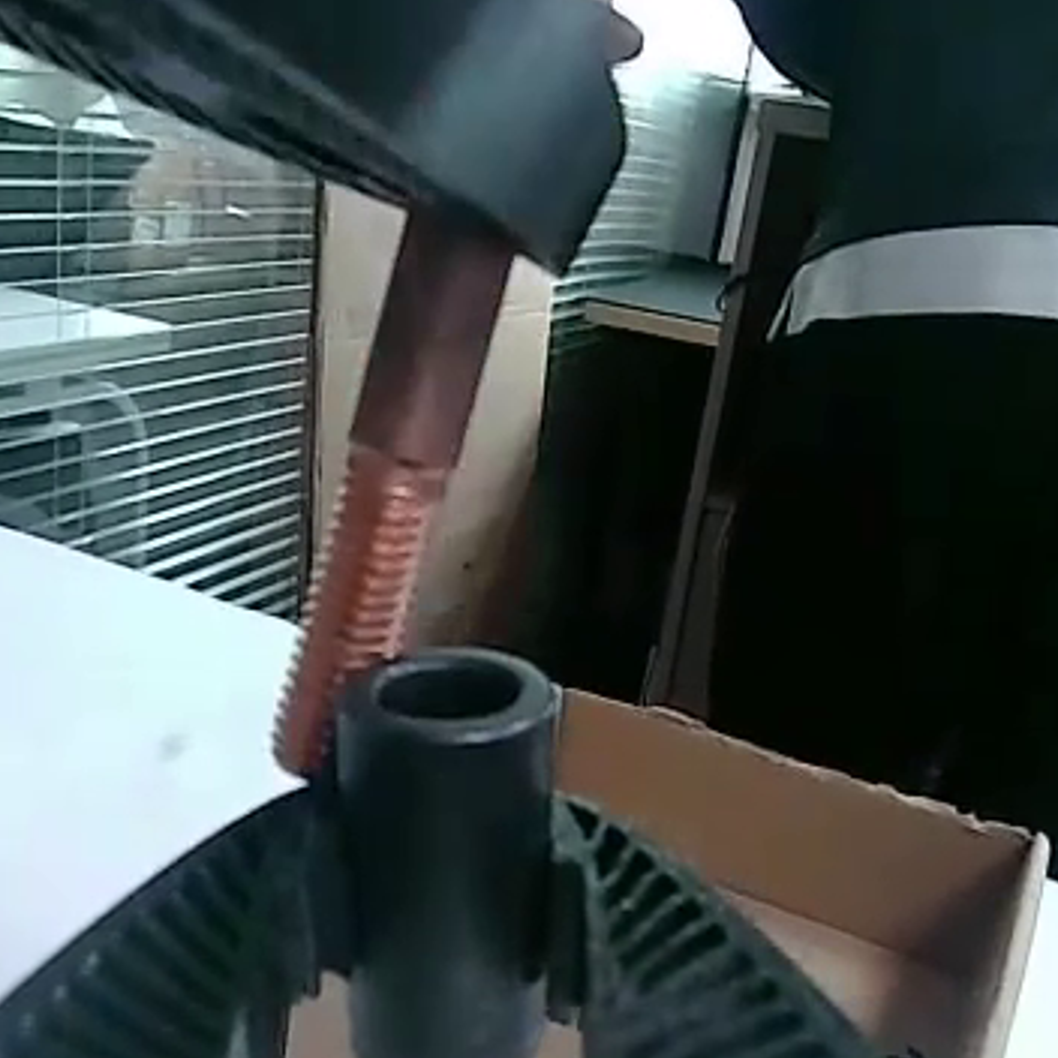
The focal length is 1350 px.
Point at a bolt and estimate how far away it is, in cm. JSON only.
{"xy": [383, 503], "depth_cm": 13.0}
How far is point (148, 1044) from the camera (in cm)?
9.8
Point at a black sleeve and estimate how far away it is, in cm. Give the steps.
Pixel: (443, 864)
Edge pixels: (348, 867), (552, 875)
Size in pixels = sqrt((552 - 348)^2 + (875 - 867)^2) = 204 px
Actual size: about 2.1 cm
Distance from the camera = focal length * actual size / size in pixels = 1350 * 2.1 / 204 = 13.9 cm
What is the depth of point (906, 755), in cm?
93.9
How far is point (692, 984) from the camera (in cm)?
10.6
